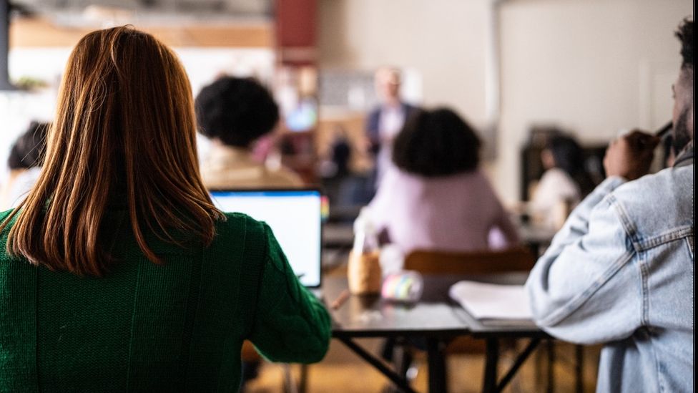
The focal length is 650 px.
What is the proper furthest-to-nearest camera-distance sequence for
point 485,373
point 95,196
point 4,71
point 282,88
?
point 282,88 > point 4,71 > point 485,373 > point 95,196

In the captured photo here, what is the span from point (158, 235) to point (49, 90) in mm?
8494

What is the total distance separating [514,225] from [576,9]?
5344mm

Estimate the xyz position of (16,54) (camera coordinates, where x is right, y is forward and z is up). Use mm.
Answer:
(-4781, 9367, 2034)

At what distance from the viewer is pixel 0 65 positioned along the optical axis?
140 inches

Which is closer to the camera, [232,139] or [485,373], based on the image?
[485,373]

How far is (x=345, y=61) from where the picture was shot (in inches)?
286

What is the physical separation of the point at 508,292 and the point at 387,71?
4409 millimetres

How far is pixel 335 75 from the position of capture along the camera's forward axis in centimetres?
753

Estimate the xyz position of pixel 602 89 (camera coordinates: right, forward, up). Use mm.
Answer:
(2804, 7215, 1179)

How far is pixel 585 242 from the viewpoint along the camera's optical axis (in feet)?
4.04

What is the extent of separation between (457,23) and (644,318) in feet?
21.4

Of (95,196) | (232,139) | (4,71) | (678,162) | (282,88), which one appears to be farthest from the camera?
(282,88)

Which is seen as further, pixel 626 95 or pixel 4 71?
pixel 626 95

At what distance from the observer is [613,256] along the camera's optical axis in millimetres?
1162

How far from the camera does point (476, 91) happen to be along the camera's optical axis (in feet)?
23.9

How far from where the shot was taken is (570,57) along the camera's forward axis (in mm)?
7223

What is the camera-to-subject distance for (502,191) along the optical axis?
7398mm

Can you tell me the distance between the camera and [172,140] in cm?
101

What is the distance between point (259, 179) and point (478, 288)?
990mm

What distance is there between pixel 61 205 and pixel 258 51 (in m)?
8.64

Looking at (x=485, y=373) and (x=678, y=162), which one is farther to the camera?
(x=485, y=373)

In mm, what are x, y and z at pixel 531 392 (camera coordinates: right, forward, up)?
(836, 2996, -900)
